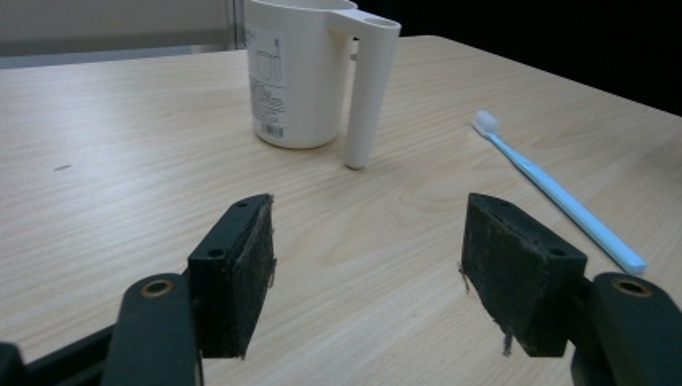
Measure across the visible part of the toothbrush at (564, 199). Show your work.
Actual span ~ 17.5 cm
Edges: (477, 115), (640, 273)
Apparent span = sqrt((640 - 477)**2 + (273 - 115)**2) = 227 px
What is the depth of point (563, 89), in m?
0.47
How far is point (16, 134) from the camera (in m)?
0.23
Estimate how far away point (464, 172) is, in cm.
26.1
